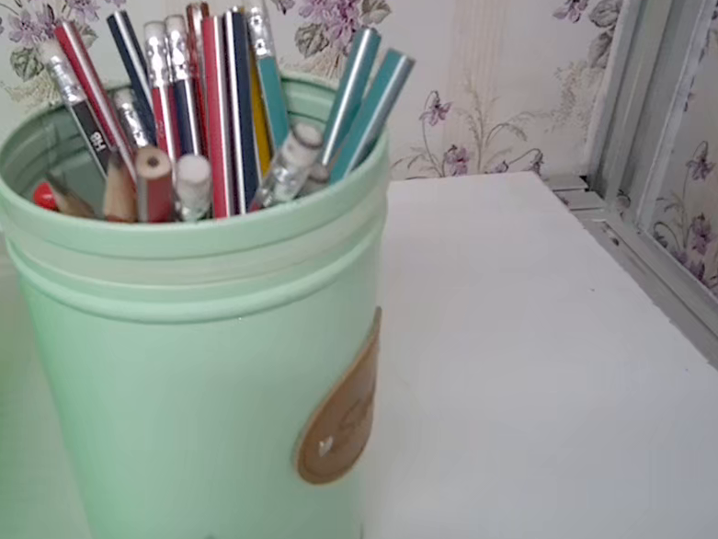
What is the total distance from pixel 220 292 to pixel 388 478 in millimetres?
160

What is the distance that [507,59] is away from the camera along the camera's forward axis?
0.504m

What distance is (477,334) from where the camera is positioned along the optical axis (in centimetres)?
34.3

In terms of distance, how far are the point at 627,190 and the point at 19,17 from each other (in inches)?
18.87

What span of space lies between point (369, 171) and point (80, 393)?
88 millimetres

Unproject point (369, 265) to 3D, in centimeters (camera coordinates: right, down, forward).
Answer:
(0.1, -0.1, 15.3)

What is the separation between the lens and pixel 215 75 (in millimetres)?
181

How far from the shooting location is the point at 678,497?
0.897ft

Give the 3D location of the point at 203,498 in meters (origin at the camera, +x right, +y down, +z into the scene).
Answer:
(-0.041, 0.056, 0.157)

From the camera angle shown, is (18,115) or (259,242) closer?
(259,242)

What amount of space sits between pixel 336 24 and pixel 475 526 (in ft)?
1.121

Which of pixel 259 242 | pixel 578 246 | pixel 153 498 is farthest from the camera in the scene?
pixel 578 246

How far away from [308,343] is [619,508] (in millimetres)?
175

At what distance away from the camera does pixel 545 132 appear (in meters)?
0.539

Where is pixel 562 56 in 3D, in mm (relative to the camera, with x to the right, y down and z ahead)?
(142, -148, 511)

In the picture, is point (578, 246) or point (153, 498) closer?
point (153, 498)

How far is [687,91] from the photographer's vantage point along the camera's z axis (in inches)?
19.24

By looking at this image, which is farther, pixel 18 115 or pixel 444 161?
pixel 444 161

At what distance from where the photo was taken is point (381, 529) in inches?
9.62

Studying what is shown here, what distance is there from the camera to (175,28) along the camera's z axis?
0.185m

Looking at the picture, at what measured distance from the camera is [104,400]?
14.3cm

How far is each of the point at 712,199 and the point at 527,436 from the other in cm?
26.6

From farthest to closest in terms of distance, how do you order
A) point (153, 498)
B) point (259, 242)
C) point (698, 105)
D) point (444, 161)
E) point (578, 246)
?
point (444, 161), point (698, 105), point (578, 246), point (153, 498), point (259, 242)
